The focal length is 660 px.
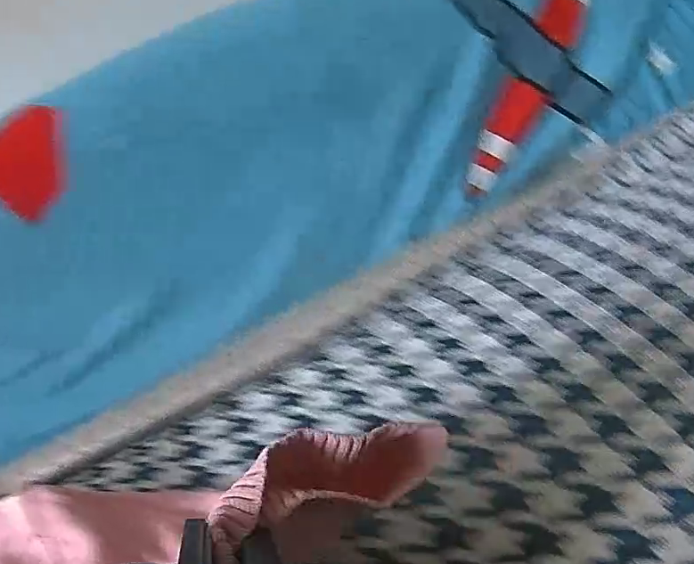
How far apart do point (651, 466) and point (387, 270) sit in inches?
7.15

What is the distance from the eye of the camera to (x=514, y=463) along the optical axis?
239mm

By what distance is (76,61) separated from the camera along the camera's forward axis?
350 mm

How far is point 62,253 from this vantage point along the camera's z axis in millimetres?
322

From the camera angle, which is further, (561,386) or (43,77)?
(43,77)

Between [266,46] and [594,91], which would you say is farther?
[594,91]

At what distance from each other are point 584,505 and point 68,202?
0.896 feet

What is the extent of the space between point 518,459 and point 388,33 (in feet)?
0.798

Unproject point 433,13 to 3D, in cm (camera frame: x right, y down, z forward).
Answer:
(5.5, -15.7, 37.5)

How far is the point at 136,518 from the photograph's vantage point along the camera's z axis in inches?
9.77

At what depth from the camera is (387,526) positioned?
0.231 metres

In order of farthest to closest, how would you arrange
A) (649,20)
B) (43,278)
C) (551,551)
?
(649,20) → (43,278) → (551,551)

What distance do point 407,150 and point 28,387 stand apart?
24.0cm

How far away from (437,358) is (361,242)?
0.093 metres

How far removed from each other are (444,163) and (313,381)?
0.493ft

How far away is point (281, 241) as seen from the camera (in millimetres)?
355

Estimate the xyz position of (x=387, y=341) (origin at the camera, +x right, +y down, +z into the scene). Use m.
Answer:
(0.019, 0.028, 0.322)

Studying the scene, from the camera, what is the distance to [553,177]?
1.294ft

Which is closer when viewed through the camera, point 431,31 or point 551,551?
point 551,551

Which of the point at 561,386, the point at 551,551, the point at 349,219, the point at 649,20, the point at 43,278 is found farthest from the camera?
the point at 649,20

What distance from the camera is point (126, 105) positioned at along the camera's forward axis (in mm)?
329

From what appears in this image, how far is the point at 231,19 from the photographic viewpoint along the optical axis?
34.4 centimetres

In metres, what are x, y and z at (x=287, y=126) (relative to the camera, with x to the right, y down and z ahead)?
(-0.029, -0.082, 0.353)
